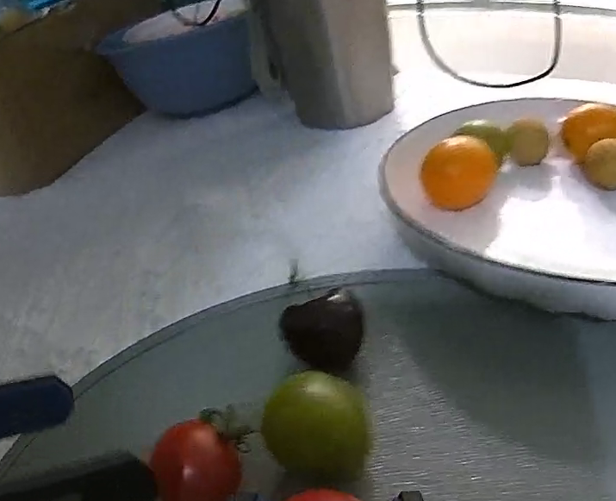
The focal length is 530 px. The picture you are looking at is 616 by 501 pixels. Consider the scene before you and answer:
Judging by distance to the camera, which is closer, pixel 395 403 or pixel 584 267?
pixel 395 403

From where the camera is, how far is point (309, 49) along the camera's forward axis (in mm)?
329

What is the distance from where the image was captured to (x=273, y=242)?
0.258 meters

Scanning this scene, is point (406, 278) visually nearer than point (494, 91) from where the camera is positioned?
Yes

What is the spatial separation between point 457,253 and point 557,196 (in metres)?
0.098

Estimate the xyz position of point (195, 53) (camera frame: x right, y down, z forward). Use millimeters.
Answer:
(-86, -155, 386)

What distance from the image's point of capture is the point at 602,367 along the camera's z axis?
0.152m

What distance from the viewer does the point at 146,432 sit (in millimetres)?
174

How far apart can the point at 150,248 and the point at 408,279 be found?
14.5 centimetres

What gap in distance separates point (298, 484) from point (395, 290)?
0.089 metres

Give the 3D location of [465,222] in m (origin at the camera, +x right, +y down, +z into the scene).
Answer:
(0.068, -0.014, 0.226)

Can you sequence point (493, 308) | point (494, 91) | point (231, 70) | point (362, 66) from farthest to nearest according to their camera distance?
point (231, 70) → point (494, 91) → point (362, 66) → point (493, 308)

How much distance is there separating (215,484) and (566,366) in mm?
116

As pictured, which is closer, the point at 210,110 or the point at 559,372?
the point at 559,372

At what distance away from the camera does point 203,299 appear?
0.762 ft

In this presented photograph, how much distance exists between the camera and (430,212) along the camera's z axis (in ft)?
0.742

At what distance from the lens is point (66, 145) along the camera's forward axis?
42.3 cm

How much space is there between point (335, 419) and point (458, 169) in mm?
134

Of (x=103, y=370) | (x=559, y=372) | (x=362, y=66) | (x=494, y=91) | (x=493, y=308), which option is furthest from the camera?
(x=494, y=91)

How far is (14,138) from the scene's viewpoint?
1.222 feet

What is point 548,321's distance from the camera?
175mm

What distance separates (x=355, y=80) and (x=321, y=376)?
247mm

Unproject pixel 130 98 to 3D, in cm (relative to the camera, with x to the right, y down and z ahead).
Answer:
(-17.1, -15.5, 48.8)
